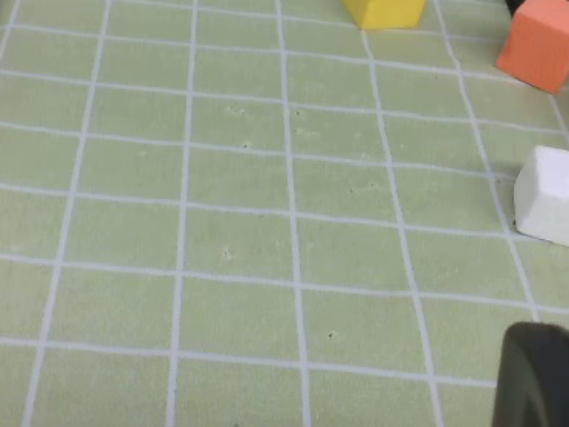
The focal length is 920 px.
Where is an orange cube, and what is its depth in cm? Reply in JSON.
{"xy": [551, 28], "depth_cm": 50.2}
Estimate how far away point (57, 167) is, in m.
0.427
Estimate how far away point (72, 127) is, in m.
0.451
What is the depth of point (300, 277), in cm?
39.0
